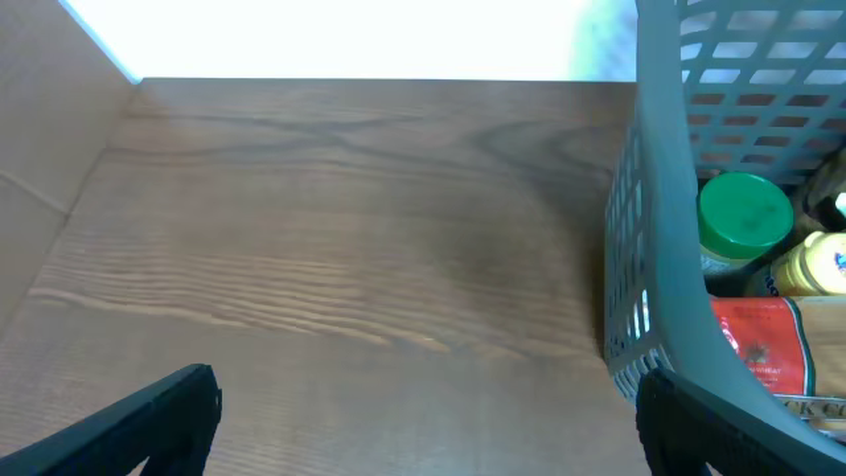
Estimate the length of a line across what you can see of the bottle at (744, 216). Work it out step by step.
Actual span ~ 7.2 cm
Opposite edges: (742, 174), (748, 262)
Apparent span = sqrt((748 - 742)**2 + (262 - 174)**2) = 88 px
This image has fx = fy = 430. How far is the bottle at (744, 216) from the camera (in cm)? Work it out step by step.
Distance = focal length * actual span / apparent span = 430 * 7.2 / 88 = 35.2 cm
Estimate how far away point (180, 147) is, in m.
0.584
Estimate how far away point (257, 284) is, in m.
0.481
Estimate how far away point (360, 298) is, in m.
0.459
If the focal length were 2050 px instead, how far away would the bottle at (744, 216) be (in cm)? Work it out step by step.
Distance = focal length * actual span / apparent span = 2050 * 7.2 / 88 = 167.7 cm
